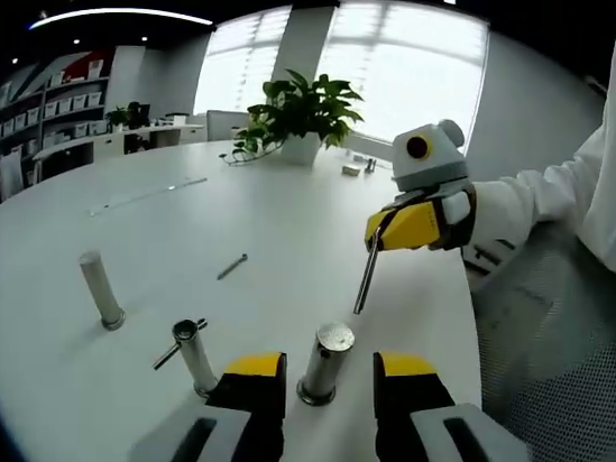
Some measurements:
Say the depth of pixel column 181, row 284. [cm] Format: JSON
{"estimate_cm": 20.8}
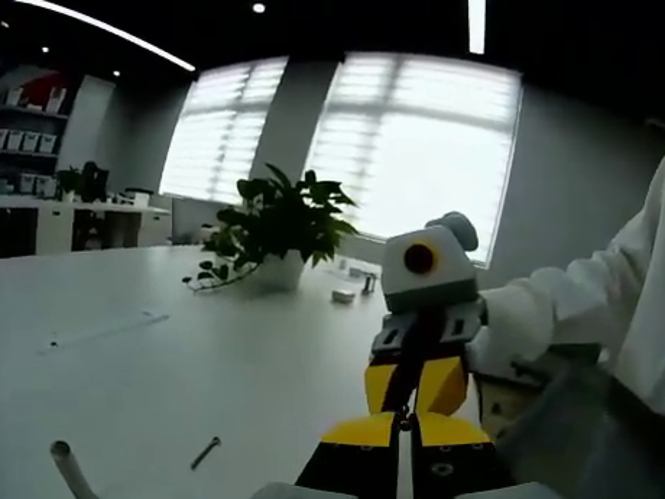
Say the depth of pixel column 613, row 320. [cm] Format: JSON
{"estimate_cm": 23.0}
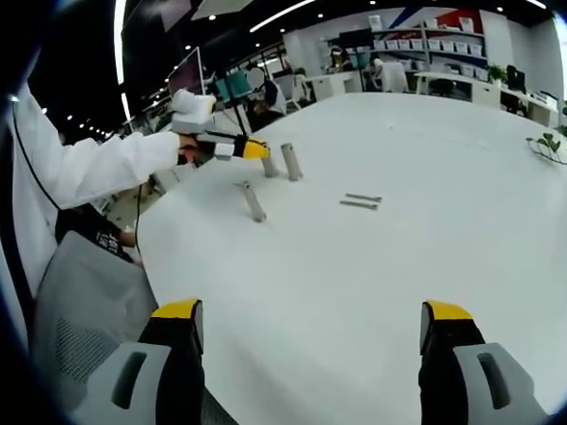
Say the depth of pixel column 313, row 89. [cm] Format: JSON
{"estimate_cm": 311.8}
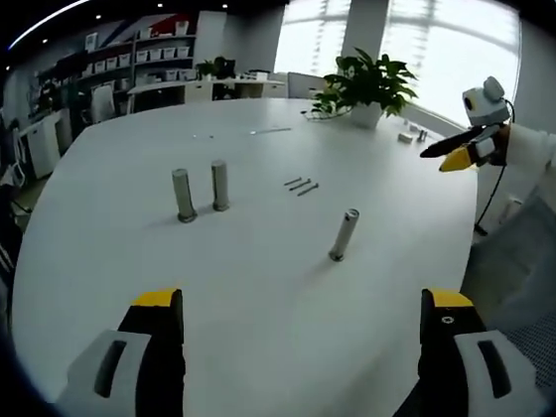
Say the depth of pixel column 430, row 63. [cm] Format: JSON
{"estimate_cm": 148.1}
